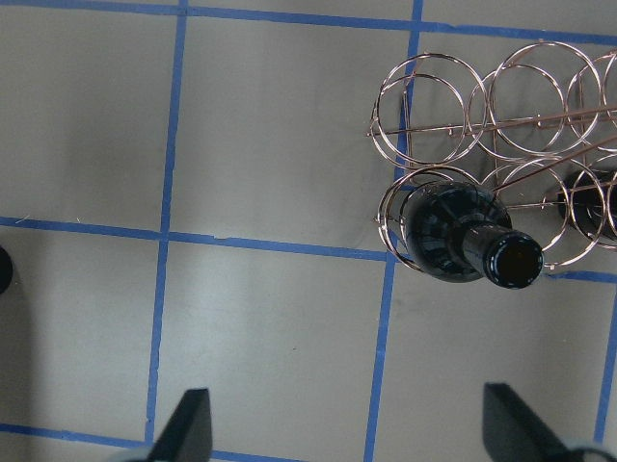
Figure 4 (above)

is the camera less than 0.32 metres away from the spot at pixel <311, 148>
No
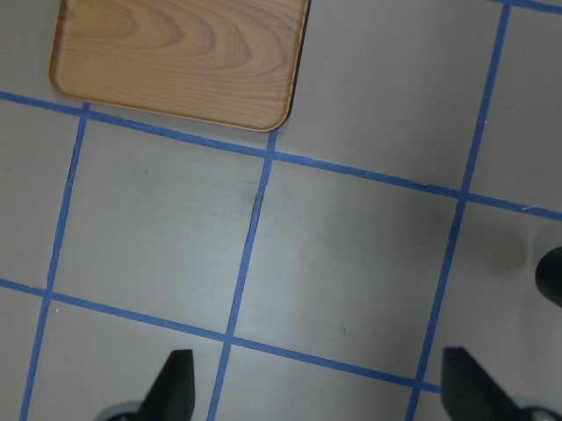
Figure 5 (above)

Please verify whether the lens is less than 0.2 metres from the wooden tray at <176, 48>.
No
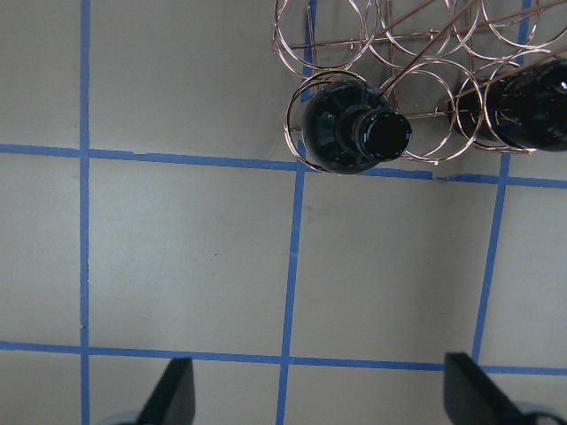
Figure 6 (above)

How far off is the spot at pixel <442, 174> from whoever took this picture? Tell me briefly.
Depth: 0.476 metres.
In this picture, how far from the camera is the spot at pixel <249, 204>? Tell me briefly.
Close to 0.476 metres.
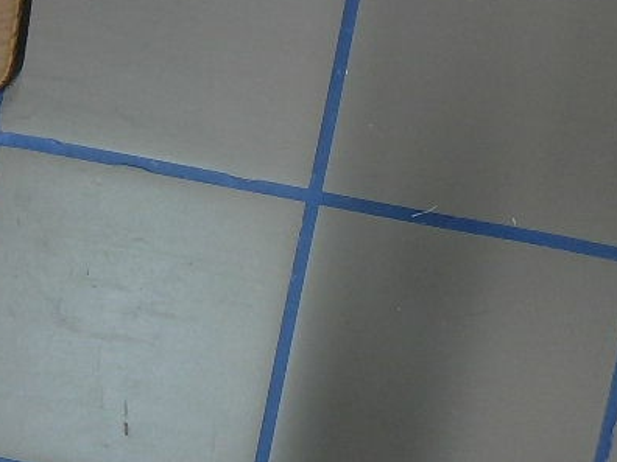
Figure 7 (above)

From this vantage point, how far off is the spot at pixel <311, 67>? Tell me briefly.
About 0.520 metres.
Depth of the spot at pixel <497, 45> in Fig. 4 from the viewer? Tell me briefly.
About 0.450 metres.
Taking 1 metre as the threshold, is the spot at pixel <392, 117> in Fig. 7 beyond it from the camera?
No
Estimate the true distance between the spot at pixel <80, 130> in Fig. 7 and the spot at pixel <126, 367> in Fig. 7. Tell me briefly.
Roughly 0.179 metres in a straight line.
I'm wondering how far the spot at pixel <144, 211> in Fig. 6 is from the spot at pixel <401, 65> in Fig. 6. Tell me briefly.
Best guess: 0.335 metres.
